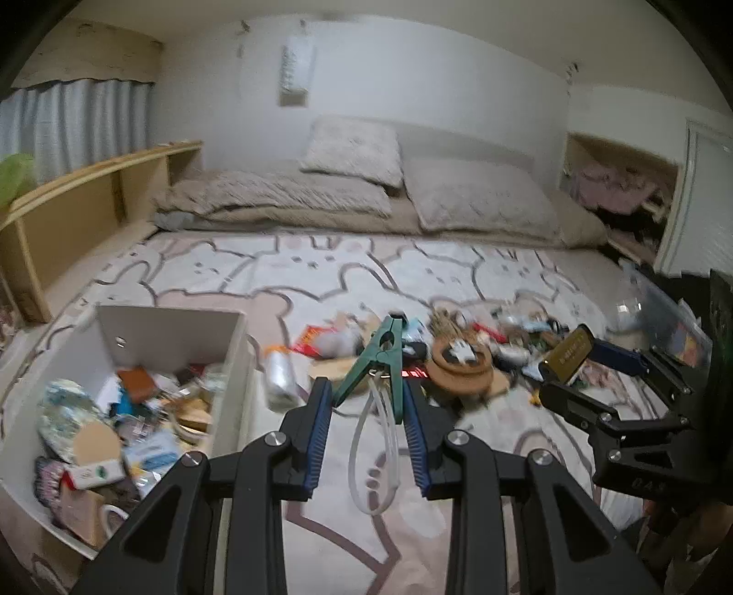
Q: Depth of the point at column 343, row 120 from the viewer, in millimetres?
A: around 966 millimetres
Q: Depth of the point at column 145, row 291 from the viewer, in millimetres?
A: around 504 millimetres
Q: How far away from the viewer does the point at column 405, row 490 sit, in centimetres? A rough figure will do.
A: around 26 centimetres
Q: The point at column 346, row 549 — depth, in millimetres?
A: around 196 millimetres
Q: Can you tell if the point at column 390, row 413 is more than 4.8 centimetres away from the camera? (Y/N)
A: Y
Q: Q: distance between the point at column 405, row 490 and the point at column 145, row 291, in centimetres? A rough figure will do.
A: around 65 centimetres
